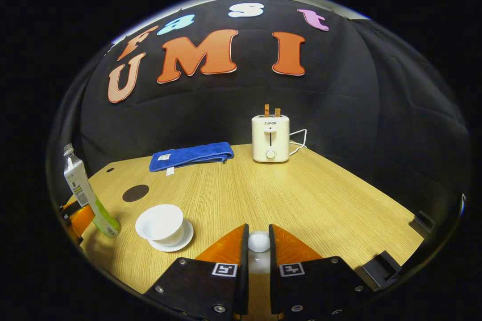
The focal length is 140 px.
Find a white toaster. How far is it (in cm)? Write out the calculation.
Location: (270, 127)
Endpoints: (252, 138), (289, 138)
Span in the image = 289 - 252 = 37 px
Actual span ≈ 12.2 cm
Depth = focal length * actual span / span in the image = 140 * 12.2 / 37 = 46.2 cm
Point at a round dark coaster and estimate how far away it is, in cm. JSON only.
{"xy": [137, 191], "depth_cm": 30.0}
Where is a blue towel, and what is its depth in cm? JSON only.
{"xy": [214, 152], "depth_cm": 52.3}
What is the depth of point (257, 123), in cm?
43.6
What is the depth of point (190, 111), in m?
0.553
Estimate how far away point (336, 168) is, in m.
0.417
